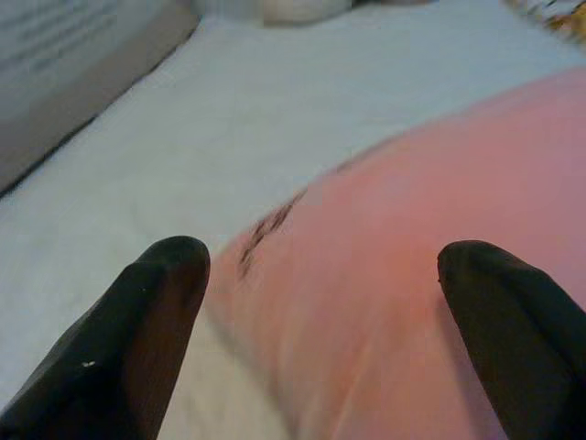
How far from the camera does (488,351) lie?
80 mm

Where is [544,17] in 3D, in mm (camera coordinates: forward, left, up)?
(679, -455, 370)

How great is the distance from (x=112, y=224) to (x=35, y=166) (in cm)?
23.9

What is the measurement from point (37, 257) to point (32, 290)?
5.1 centimetres

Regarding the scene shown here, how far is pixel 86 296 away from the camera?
13.59 inches

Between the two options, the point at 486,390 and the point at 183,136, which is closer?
the point at 486,390

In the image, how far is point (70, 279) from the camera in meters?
0.365

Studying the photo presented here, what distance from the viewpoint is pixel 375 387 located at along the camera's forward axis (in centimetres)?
11.1

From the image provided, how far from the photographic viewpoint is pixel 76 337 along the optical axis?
0.061 metres

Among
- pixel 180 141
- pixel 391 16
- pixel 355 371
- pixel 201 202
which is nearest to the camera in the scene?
pixel 355 371

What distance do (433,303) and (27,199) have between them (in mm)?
551

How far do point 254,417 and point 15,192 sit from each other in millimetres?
476

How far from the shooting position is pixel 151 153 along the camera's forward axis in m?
0.535

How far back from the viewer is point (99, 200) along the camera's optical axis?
46.4cm

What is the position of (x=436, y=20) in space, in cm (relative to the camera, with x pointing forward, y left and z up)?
(79.7, -30.3, 42.9)

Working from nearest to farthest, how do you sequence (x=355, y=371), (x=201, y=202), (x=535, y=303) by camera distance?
1. (x=535, y=303)
2. (x=355, y=371)
3. (x=201, y=202)

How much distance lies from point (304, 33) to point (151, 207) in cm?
61.7

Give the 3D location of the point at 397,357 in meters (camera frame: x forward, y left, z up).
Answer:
(0.109, -0.030, -0.040)

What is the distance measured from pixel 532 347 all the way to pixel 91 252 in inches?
16.28

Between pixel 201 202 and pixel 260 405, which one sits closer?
pixel 260 405

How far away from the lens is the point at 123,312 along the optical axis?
0.213 feet

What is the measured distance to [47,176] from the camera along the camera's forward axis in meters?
0.530

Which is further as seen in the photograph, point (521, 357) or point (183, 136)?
point (183, 136)
